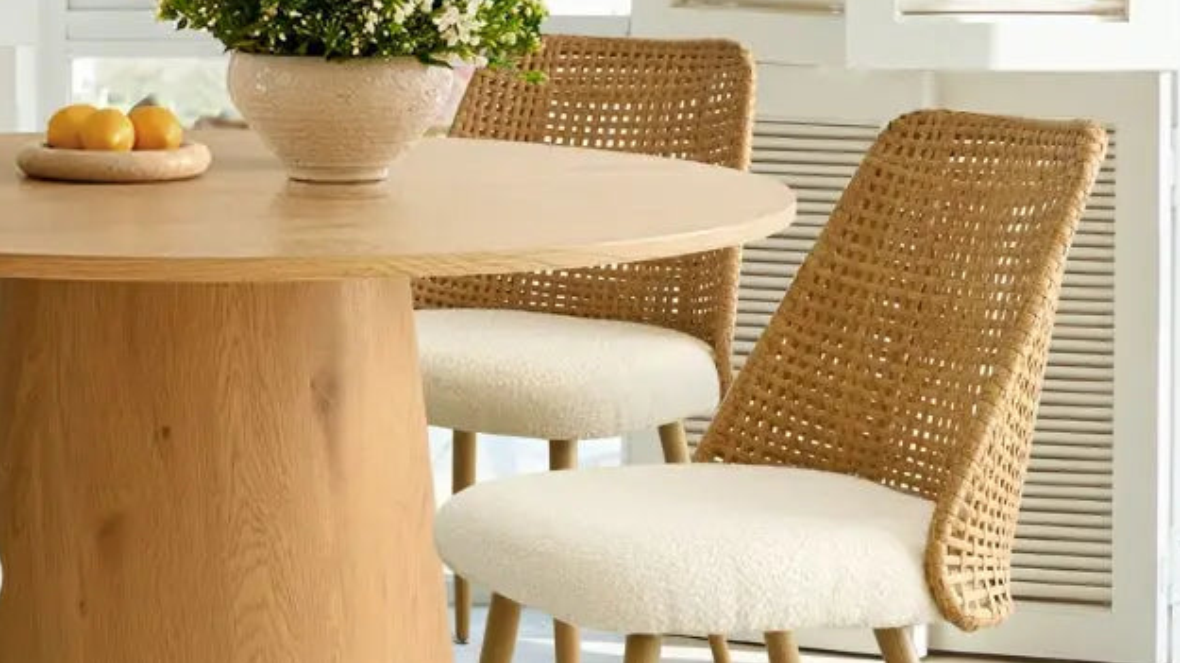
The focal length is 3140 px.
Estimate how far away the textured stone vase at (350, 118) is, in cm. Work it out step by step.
Edges: (227, 77), (467, 88)
True span ≈ 25.2 cm
Span in pixels = √((467 - 227)² + (88 - 77)²) = 240 px
Depth = focal length × true span / span in pixels = 3140 × 25.2 / 240 = 329.7 cm
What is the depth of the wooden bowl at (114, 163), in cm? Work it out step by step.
Edges: (18, 164), (210, 163)
True span ≈ 20.7 cm
Span in pixels = √((210 - 18)² + (164 - 163)²) = 192 px
Depth = focal length × true span / span in pixels = 3140 × 20.7 / 192 = 338.5 cm
